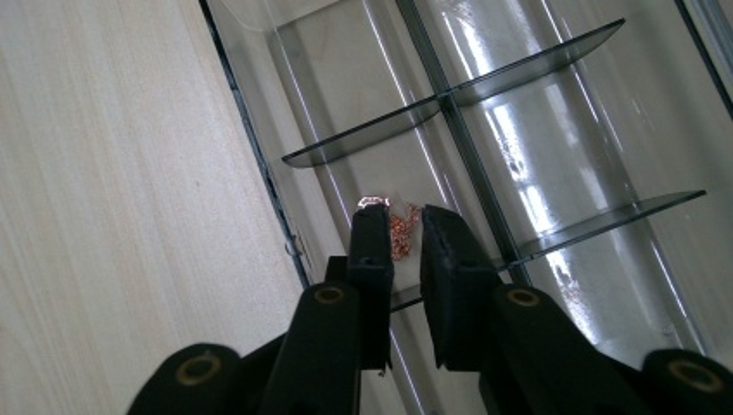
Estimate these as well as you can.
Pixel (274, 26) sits sixteen centimetres from the camera.
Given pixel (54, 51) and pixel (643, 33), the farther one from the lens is pixel (54, 51).
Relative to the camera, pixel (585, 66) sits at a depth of fourteen centimetres.
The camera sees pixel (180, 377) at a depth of five centimetres.
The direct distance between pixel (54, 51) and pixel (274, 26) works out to ten centimetres.
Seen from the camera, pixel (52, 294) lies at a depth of sixteen centimetres.
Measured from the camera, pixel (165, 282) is sixteen centimetres away.
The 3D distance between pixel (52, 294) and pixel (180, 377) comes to fifteen centimetres.
